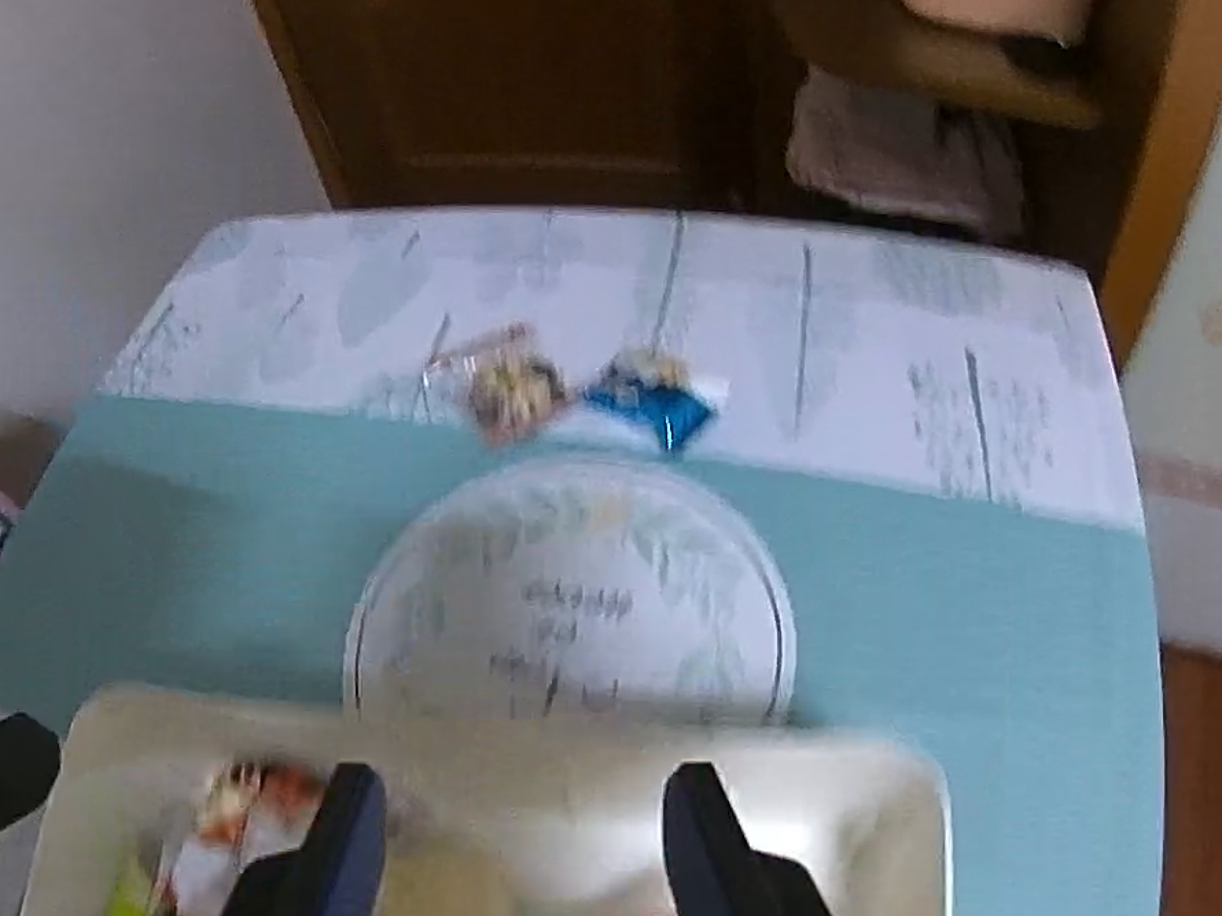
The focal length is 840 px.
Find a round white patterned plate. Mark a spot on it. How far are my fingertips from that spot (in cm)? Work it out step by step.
Where the fingertips would meet: pixel (527, 797), depth: about 12.9 cm
Round white patterned plate: pixel (560, 584), depth: about 39.1 cm
Forward = object depth - fingertip depth = 39.1 - 12.9 = 26.2 cm
Right of the fingertips: about 1.8 cm
Down from the fingertips: about -2.8 cm
Straight-line distance = sqrt(forward^2 + right^2 + down^2) = sqrt(26.2^2 + 1.8^2 + (-2.8)^2) = 26.4 cm
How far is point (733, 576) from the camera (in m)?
0.377
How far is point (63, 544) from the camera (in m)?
0.472
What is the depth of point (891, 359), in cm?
42.7
